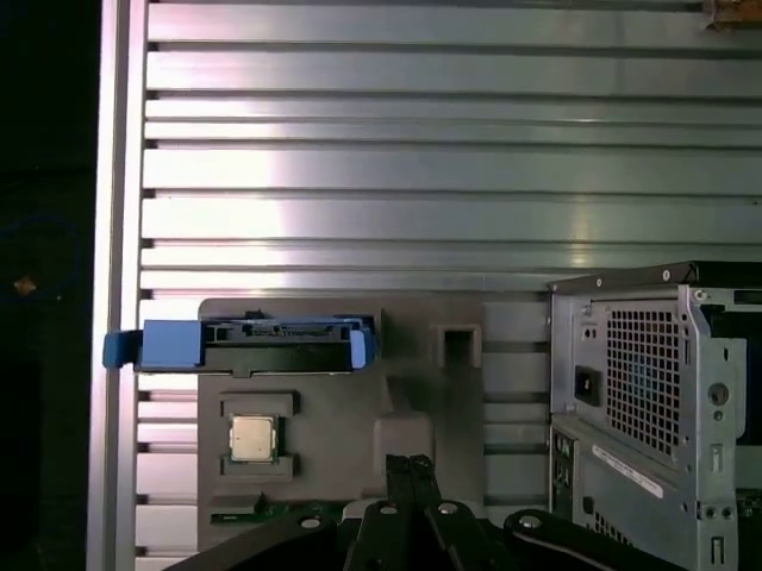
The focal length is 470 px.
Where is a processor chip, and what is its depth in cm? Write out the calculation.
Position in the image: (253, 433)
Edge pixels: (253, 415), (253, 462)
Apparent size = 462 - 415 = 47 px
Physical size ≈ 3.4 cm
Depth = focal length * physical size / apparent size = 470 * 3.4 / 47 = 34.0 cm
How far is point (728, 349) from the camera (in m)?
0.198
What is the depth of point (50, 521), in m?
1.130
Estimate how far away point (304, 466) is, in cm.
35.5
